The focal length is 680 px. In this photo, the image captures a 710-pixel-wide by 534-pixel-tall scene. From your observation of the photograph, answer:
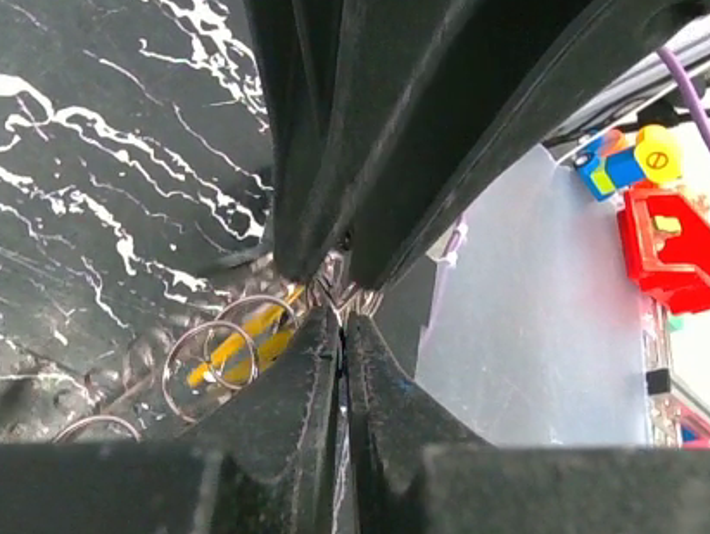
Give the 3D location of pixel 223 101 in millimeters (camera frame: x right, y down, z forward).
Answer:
(-90, -114, 460)

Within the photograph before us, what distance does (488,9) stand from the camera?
0.101 meters

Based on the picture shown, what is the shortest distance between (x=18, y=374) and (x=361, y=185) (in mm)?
259

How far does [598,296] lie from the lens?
78.4cm

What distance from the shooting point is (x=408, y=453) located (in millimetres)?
73

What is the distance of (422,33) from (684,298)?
2.956ft

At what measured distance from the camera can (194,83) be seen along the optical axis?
44.4 cm

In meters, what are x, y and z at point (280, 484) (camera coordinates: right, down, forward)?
(-0.005, 0.014, 0.043)

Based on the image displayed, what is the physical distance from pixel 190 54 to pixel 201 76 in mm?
17

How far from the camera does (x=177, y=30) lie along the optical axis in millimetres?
450

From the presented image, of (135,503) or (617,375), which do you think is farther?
(617,375)

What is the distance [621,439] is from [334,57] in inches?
27.32

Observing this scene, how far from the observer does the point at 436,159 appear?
0.384 feet

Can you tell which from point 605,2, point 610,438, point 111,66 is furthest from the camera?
point 610,438

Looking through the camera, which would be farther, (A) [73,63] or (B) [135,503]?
(A) [73,63]

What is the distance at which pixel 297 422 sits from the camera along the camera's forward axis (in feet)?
0.274

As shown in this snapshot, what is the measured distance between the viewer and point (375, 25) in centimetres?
8.9

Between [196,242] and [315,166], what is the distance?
29.8cm

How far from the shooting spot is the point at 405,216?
12.7 cm

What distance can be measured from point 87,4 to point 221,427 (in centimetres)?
39.6

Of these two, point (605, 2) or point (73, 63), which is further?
point (73, 63)

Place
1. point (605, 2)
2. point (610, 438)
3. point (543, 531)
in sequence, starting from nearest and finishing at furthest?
point (543, 531) → point (605, 2) → point (610, 438)

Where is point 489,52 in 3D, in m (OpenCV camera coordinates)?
(0.021, -0.033, 0.103)
